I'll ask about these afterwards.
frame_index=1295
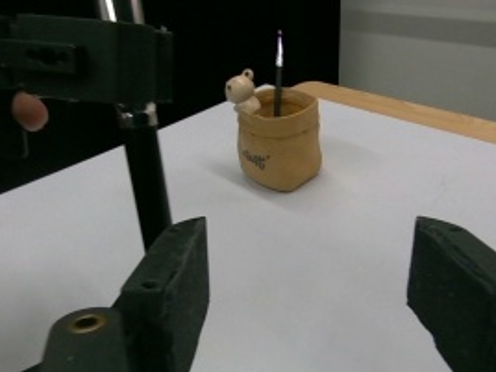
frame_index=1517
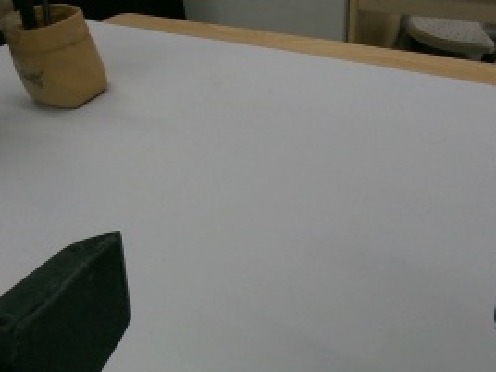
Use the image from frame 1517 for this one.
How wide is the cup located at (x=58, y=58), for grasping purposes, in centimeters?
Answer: My estimate is 7.3 cm.
